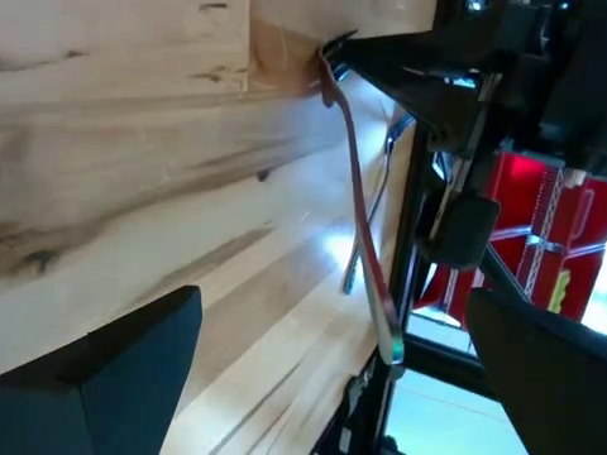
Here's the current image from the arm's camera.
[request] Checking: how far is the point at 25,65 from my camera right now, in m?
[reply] That's 0.091 m.
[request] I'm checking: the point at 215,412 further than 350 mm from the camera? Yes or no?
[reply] no
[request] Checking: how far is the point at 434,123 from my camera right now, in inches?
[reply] It's 8.5 in away.
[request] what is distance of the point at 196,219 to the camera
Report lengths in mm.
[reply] It's about 157 mm away.
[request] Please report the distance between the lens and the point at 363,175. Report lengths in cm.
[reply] Depth: 32.1 cm.
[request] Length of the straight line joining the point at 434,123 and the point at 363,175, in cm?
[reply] Roughly 10.9 cm in a straight line.
